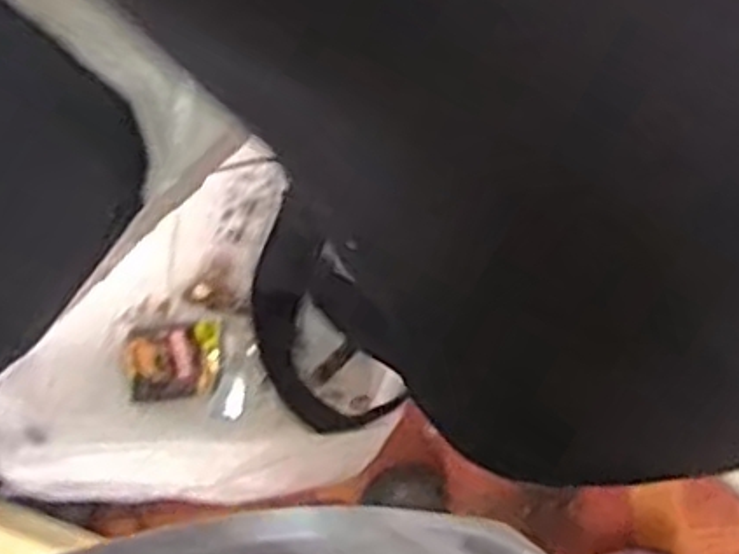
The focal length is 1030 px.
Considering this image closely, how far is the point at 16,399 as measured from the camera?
111.4 centimetres

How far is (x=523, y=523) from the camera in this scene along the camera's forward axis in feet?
4.70

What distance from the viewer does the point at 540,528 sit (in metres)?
1.41

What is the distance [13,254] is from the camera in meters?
0.78

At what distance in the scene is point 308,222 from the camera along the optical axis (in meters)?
0.53

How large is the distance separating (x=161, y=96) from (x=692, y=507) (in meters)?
1.00

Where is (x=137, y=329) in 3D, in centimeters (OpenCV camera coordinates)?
(-24.6, 5.5, 114.8)

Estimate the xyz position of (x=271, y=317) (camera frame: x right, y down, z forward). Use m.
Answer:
(-0.053, 0.022, 0.594)

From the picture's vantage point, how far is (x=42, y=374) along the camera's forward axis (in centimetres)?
112.1

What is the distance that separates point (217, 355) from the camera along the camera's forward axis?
1.11 meters

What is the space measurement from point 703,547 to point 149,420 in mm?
785

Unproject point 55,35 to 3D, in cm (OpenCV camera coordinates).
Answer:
(-22.0, -17.3, 75.3)

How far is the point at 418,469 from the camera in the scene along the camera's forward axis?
1.41 m

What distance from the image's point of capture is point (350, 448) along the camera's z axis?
94.8 cm
